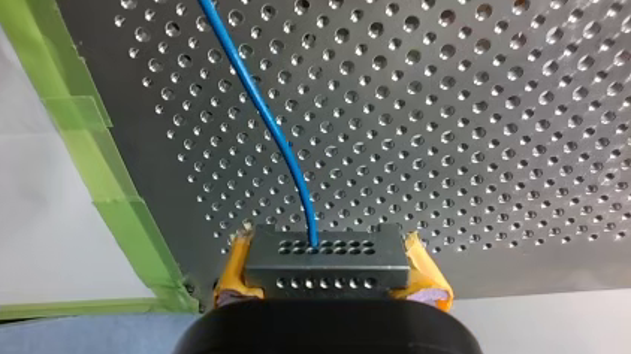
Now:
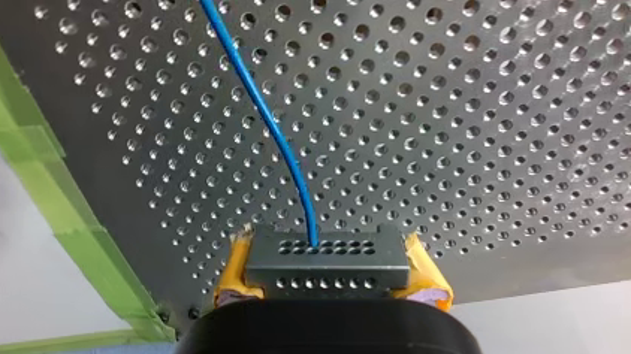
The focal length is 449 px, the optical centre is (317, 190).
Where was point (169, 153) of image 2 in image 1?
[212, 130]
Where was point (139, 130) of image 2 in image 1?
[186, 106]
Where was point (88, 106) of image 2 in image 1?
[140, 80]
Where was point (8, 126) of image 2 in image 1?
[60, 93]
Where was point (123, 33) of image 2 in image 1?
[180, 11]
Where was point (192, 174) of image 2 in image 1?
[231, 152]
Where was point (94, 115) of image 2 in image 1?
[145, 88]
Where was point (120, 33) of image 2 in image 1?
[177, 10]
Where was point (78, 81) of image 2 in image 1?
[132, 55]
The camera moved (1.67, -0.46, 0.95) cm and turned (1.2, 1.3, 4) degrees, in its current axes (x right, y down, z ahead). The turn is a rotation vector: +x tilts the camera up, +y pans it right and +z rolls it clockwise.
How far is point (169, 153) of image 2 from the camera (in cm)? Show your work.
In image 1: (212, 130)
Lens distortion: small
Corrected for the turn = (212, 130) rotated by (-1.2, -1.3, -4) degrees = (198, 147)
Parallax in x = 198 - 169 = 29 px
Pixels from centre = 198 - 317 = -119 px
Depth = (focal length * move right - pixels from centre * move ahead) / parallax = (449 * 1.67 - (-119) * 0.95) / 29 = (749.83 - (-113.05)) / 29 = 862.88 / 29 = 29.8 cm
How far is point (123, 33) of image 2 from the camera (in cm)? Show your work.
In image 1: (180, 11)
Lens distortion: small
Corrected for the turn = (180, 11) rotated by (-1.2, -1.3, -4) degrees = (158, 31)
Parallax in x = 158 - 123 = 35 px
Pixels from centre = 158 - 317 = -159 px
Depth = (focal length * move right - pixels from centre * move ahead) / parallax = (449 * 1.67 - (-159) * 0.95) / 35 = (749.83 - (-151.05)) / 35 = 900.88 / 35 = 25.7 cm
